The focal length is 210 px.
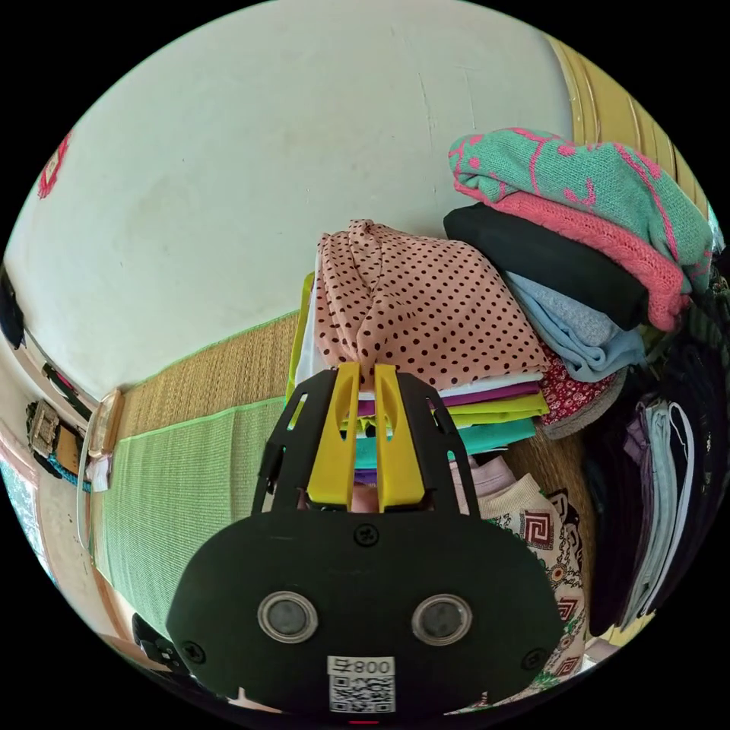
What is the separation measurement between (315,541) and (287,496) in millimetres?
19

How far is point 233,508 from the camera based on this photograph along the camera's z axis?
1.059 ft

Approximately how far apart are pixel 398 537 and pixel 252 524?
0.129 ft

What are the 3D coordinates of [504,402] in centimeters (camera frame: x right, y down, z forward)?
(14.0, 3.1, 19.2)

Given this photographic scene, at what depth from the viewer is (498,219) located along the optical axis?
0.792 feet

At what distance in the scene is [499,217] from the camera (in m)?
0.242

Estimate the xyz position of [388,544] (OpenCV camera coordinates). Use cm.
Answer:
(0.5, 4.3, 4.3)

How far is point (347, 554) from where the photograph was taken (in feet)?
0.132

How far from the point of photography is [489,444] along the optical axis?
202 millimetres

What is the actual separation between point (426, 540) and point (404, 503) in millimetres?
17

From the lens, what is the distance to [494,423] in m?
0.210

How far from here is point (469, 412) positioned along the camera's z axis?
191 millimetres

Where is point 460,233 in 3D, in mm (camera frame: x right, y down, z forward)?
(162, -243, 310)

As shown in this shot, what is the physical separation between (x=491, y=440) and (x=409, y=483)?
7.41 inches

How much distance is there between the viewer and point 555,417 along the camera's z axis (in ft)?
0.714

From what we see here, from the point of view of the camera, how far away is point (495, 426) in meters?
0.210
